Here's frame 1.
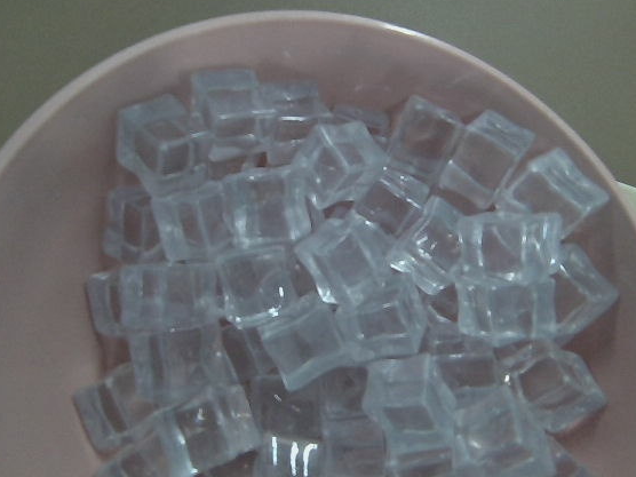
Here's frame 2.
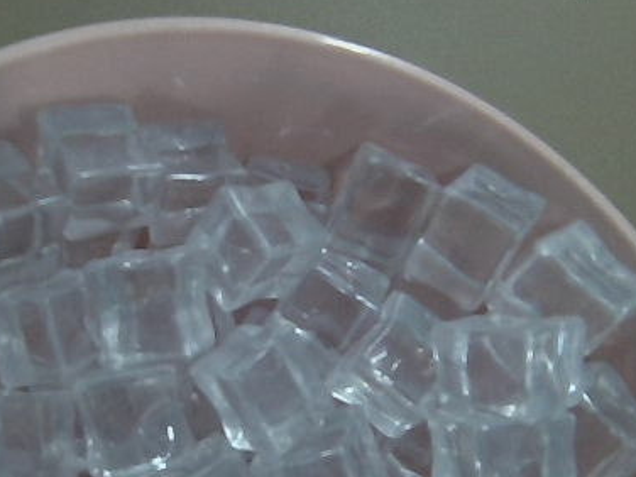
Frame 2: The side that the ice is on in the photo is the right.
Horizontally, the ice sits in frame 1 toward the right.
